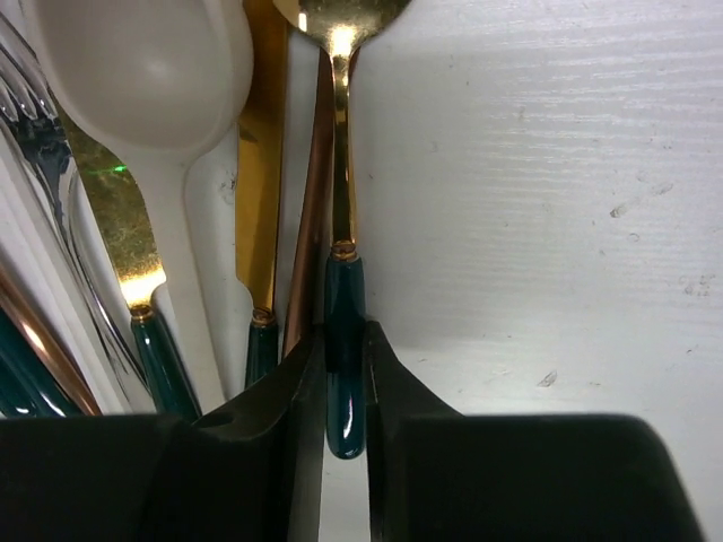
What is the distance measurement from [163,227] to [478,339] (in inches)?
4.28

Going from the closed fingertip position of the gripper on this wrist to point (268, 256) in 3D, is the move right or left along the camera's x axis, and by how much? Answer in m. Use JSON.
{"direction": "left", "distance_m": 0.025}

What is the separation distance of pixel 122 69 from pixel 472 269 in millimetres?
107

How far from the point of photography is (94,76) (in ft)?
0.346

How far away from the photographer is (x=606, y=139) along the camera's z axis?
0.112m

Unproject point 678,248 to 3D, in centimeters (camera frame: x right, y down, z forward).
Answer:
(8.7, -0.7, 12.2)

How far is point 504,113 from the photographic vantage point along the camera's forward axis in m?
0.113

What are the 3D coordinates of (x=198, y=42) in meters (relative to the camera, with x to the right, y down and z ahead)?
(-0.040, -0.056, 0.106)

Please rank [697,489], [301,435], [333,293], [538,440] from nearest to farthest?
[538,440]
[301,435]
[333,293]
[697,489]

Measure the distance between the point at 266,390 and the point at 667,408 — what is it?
0.446ft

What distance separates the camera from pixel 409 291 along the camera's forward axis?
141mm

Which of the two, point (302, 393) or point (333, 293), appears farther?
point (333, 293)

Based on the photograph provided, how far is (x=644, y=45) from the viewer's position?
3.99 inches

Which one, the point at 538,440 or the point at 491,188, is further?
the point at 491,188

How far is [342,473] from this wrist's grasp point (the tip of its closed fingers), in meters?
0.076

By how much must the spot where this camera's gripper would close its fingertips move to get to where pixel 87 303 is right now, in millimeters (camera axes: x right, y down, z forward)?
(-97, -8, 14)

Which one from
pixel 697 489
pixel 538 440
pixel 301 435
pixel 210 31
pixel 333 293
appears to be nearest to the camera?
pixel 538 440

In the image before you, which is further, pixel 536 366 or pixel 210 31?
pixel 536 366

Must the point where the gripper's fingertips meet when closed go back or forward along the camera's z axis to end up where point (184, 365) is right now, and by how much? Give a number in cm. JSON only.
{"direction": "forward", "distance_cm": 2.1}

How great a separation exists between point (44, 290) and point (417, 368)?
0.460ft

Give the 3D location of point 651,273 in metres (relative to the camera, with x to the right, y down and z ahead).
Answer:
(0.082, 0.000, 0.126)

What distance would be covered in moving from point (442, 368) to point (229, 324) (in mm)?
76

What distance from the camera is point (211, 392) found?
176 mm

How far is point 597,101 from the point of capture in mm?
108

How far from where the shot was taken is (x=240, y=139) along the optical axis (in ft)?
0.406

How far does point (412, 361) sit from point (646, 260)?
0.077 metres

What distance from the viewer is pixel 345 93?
11.2cm
